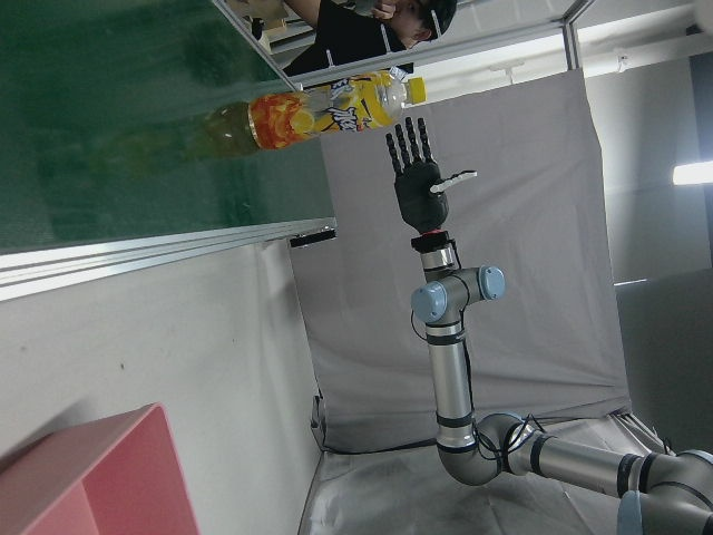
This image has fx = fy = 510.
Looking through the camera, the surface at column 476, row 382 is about 5.1 feet away.
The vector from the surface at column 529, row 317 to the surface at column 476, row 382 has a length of 0.8 feet.
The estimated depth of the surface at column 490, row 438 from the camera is 3.8 feet.
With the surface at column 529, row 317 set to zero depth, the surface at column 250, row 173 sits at -3.1 feet.
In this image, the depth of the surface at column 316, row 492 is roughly 4.3 feet.
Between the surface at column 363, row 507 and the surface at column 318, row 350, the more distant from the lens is the surface at column 318, row 350.
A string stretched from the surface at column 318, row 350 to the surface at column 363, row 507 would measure 1.6 feet.
